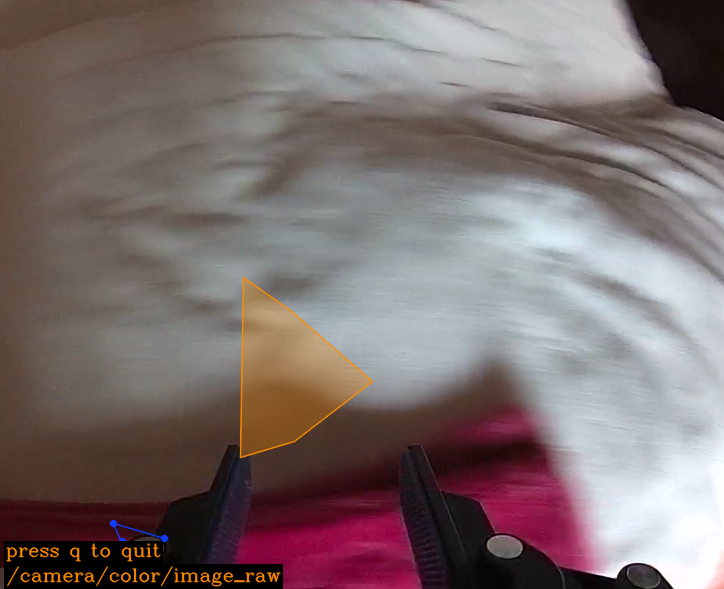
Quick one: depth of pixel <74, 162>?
37.0 centimetres
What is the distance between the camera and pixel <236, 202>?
37.0 centimetres
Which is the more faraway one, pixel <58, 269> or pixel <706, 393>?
pixel <58, 269>
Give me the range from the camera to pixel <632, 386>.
25.8 centimetres
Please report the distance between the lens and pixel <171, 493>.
24.8 centimetres
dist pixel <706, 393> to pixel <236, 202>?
37.6 centimetres
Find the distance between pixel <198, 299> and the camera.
31.6 centimetres
